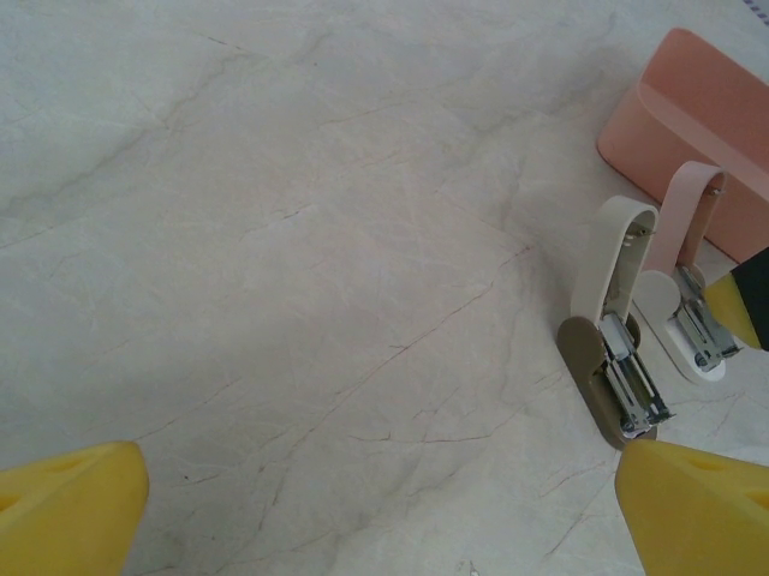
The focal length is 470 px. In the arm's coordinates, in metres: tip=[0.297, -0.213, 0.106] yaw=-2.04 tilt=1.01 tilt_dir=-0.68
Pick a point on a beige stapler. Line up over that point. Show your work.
Beige stapler: pixel (613, 324)
Where the gripper would land: (302, 508)
Offset right in the image ~ 0.134 m
Offset up in the image ~ 0.077 m
Image right, in the arm's axes = (cos(yaw), sin(yaw)) = (cos(-2.04), sin(-2.04)) = (-0.452, -0.892)
Image up, in the arm's axes = (-sin(yaw), cos(yaw)) = (0.892, -0.452)
Move = offset right * image right + offset up * image up = 0.134 * (-0.452, -0.892) + 0.077 * (0.892, -0.452) = (0.008, -0.154) m
New position = tip + move = (0.297, -0.213) + (0.008, -0.154) = (0.305, -0.367) m
Length of the move = sqrt(0.008**2 + (-0.154)**2) = 0.154 m
Lined up to begin with (within 0.02 m)? 0.154 >= 0.02, so no
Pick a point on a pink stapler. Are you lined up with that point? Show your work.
Pink stapler: pixel (691, 301)
Where the gripper would land: (302, 508)
Offset right in the image ~ 0.191 m
Offset up in the image ~ 0.098 m
Image right, in the arm's axes = (cos(yaw), sin(yaw)) = (cos(-2.04), sin(-2.04)) = (-0.452, -0.892)
Image up, in the arm's axes = (-sin(yaw), cos(yaw)) = (0.892, -0.452)
Move = offset right * image right + offset up * image up = 0.191 * (-0.452, -0.892) + 0.098 * (0.892, -0.452) = (0.001, -0.215) m
New position = tip + move = (0.297, -0.213) + (0.001, -0.215) = (0.298, -0.428) m
Length of the move = sqrt(0.001**2 + (-0.215)**2) = 0.215 m
Lined up (within 0.02 m)? 0.215 >= 0.02, so no
